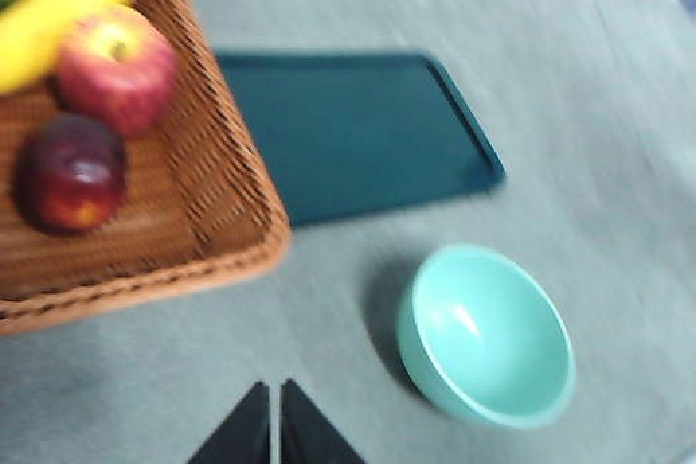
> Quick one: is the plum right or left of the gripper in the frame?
left
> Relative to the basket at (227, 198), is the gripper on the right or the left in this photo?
right
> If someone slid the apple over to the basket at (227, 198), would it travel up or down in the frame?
down
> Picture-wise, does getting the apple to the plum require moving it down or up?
down
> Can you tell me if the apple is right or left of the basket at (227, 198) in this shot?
left
